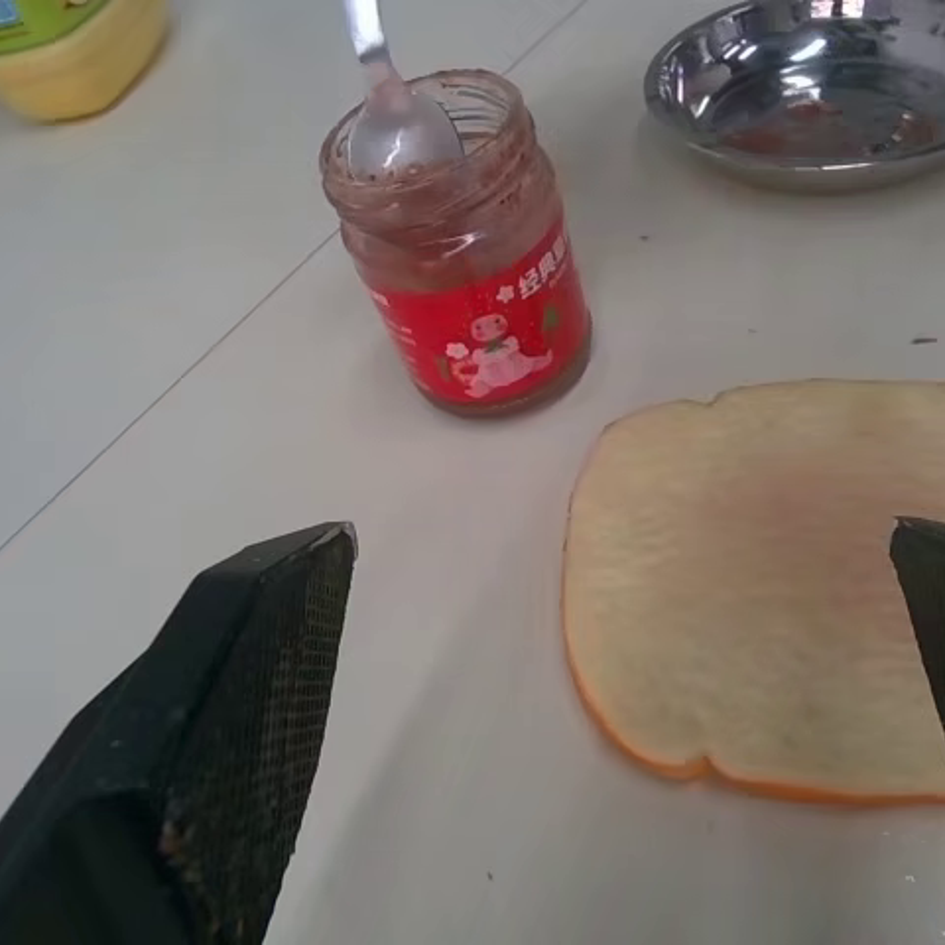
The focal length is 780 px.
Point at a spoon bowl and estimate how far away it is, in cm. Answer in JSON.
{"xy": [404, 123], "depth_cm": 19.7}
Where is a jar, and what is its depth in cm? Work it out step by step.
Pixel: (461, 247)
Edges: (367, 288), (561, 207)
Apparent span = √((561 − 367)² + (288 − 207)²) = 210 px
Actual span ≈ 5.5 cm
Depth = focal length × actual span ÷ apparent span = 780 × 5.5 ÷ 210 = 20.4 cm
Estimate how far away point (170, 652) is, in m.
0.07
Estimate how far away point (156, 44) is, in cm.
49.5
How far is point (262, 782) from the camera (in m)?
0.07
